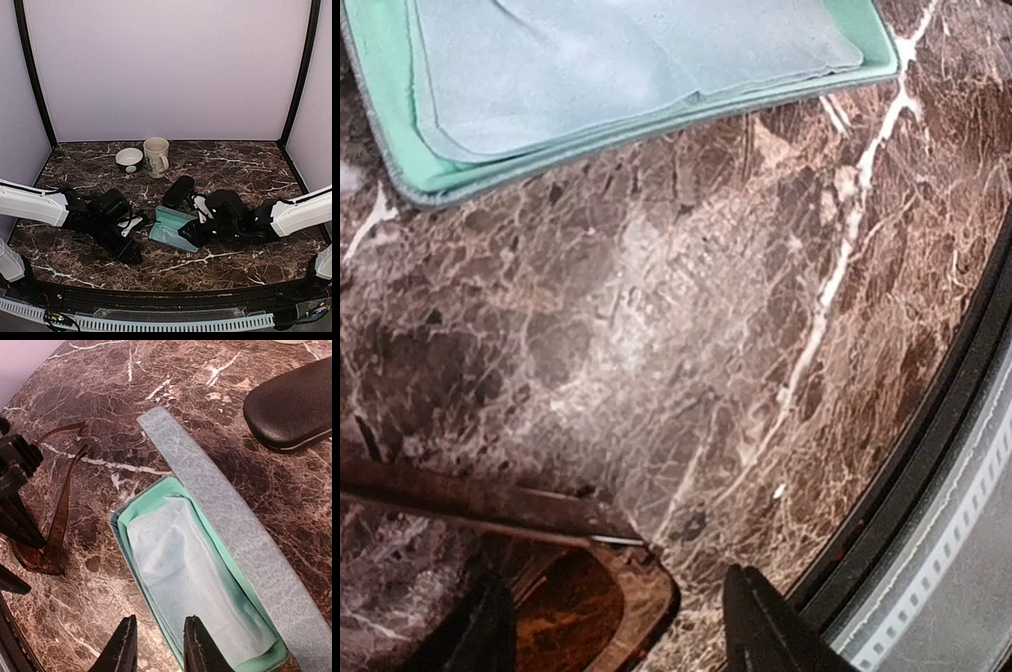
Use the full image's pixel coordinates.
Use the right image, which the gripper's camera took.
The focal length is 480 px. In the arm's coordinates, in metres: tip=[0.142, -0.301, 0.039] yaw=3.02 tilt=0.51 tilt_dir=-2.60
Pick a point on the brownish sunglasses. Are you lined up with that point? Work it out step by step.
Brownish sunglasses: pixel (579, 615)
Going straight down, the gripper lands at: (576, 535)
Offset right in the image ≈ 0.000 m
Offset up in the image ≈ -0.027 m
Image right, in the arm's axes = (cos(yaw), sin(yaw)) = (cos(3.02), sin(3.02)) = (-0.993, 0.121)
Image up, in the arm's axes = (-sin(yaw), cos(yaw)) = (-0.121, -0.993)
Move = offset right × image right + offset up × image up = 0.000 × (-0.993, 0.121) + (-0.027) × (-0.121, -0.993) = (0.003, 0.027) m
Goal = tip + move = (0.142, -0.301) + (0.003, 0.027) = (0.145, -0.274) m
Distance to move = √(0.003² + 0.027²) = 0.027 m
Lined up (within 0.02 m)? 0.027 ≥ 0.02, so no
